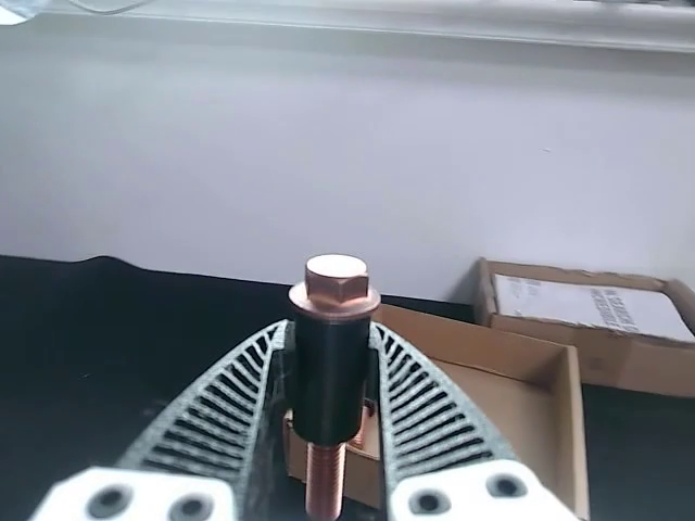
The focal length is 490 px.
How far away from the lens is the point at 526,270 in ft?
1.53

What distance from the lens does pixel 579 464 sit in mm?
259

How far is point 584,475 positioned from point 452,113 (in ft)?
0.97

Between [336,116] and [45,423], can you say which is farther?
[336,116]

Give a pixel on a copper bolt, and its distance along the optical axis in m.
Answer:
(335, 284), 0.123 m

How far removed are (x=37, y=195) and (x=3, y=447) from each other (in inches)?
12.47

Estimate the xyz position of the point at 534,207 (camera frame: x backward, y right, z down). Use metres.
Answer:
(-0.449, 0.161, -0.049)

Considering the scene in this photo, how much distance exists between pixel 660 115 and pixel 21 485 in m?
0.52

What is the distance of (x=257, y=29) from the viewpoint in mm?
421

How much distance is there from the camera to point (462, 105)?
422 millimetres

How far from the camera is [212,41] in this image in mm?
432

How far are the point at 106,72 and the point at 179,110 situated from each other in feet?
0.24

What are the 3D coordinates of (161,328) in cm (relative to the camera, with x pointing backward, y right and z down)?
(-42.5, -17.0, 5.8)

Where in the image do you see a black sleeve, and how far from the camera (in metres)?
[330, 376], 0.124 metres

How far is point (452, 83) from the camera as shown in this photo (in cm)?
41.5

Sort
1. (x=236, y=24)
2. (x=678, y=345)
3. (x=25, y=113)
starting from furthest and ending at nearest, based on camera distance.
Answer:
(x=25, y=113)
(x=236, y=24)
(x=678, y=345)

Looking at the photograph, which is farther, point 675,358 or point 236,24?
point 236,24

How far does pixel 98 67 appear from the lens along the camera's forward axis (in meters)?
0.46

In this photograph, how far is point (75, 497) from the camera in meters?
0.07
